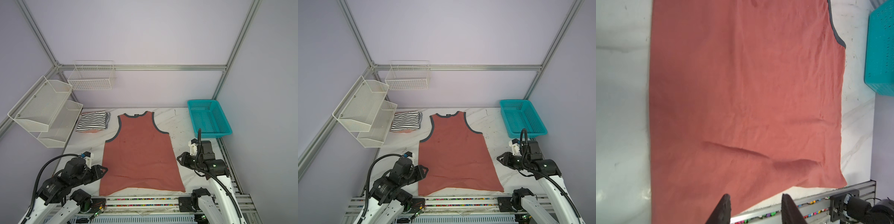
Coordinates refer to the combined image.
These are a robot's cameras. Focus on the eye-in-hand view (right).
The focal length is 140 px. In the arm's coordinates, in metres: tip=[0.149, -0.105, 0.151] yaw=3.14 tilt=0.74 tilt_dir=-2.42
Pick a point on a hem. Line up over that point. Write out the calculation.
Hem: pixel (778, 190)
Going straight down, the gripper lands at: (704, 159)
Offset right in the image ~ 0.152 m
Offset up in the image ~ -0.084 m
Image right, in the arm's axes = (cos(yaw), sin(yaw)) = (cos(3.14), sin(3.14)) = (-1.000, 0.002)
Image up, in the arm's axes = (-sin(yaw), cos(yaw)) = (-0.002, -1.000)
Move = offset right * image right + offset up * image up = 0.152 * (-1.000, 0.002) + (-0.084) * (-0.002, -1.000) = (-0.152, 0.084) m
New position = tip + move = (0.149, -0.105) + (-0.152, 0.084) = (-0.003, -0.021) m
Length of the move = sqrt((-0.152)**2 + 0.084**2) = 0.174 m
Lined up already (within 0.02 m)? 0.174 >= 0.02, so no
